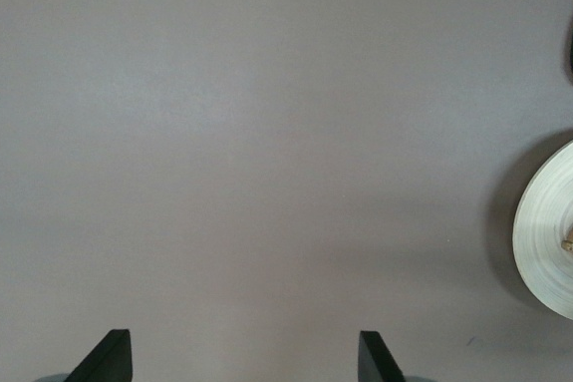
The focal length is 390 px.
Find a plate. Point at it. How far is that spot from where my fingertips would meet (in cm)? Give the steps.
Where the fingertips would meet: at (244, 353), depth ≈ 16.4 cm
Plate: at (552, 200), depth ≈ 56.4 cm
Forward = object depth - fingertip depth = 56.4 - 16.4 = 40.0 cm
Right of the fingertips ≈ 42.8 cm
Down from the fingertips ≈ -7.2 cm
Total distance = √(forward² + right² + down²) = √(40.0² + 42.8² + (-7.2)²) = 59.0 cm
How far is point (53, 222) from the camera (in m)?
0.640
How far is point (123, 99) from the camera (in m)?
0.599
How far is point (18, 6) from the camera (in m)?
0.585
